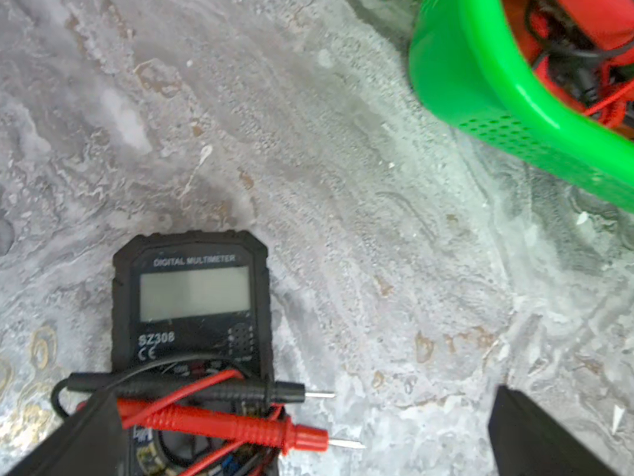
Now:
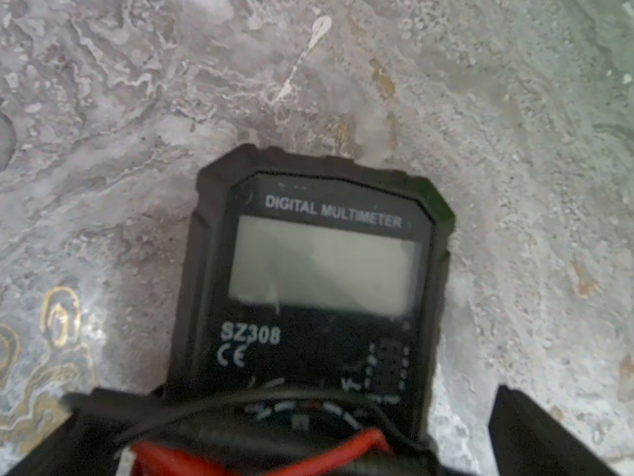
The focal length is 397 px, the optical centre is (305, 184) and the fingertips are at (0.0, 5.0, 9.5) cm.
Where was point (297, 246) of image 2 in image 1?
[176, 284]
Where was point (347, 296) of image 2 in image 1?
[210, 305]
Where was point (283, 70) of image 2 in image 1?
[184, 178]
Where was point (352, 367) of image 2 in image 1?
[220, 345]
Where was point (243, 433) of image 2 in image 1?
[155, 380]
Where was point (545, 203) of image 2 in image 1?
[353, 241]
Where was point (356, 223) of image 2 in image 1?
[208, 263]
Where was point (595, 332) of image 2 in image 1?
[396, 319]
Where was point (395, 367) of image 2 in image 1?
[246, 339]
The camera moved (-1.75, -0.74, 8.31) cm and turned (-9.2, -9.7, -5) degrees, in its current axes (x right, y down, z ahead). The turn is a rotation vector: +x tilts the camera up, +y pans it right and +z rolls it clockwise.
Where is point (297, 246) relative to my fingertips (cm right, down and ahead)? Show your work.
In image 1: (176, 284)
Lens distortion: small, but non-square pixels can throw off triangulation
Estimated depth ≈ 8.9 cm
Right of the camera = (x - centre x) * depth / focal length = (297 - 305) * 8.9 / 397 = -0.2 cm
Down from the camera = (y - centre y) * depth / focal length = (246 - 184) * 8.9 / 397 = 1.4 cm
Offset = (right, down, depth) - fingertips = (-0.2, 1.4, 8.9) - (0.0, 5.0, 9.5) = (-0.2, -3.6, -0.6) cm
Would the fingertips close on that exact spot? no
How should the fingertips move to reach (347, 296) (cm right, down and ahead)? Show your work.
In image 1: (210, 305)
Lens distortion: small, but non-square pixels can throw off triangulation
Estimated depth ≈ 9.1 cm
Right of the camera ≈ 1.0 cm
Down from the camera ≈ 2.4 cm
Offset = (right, down, depth) - fingertips = (1.0, 2.4, 9.1) - (0.0, 5.0, 9.5) = (1.0, -2.6, -0.4) cm
Would the fingertips close on that exact spot? no
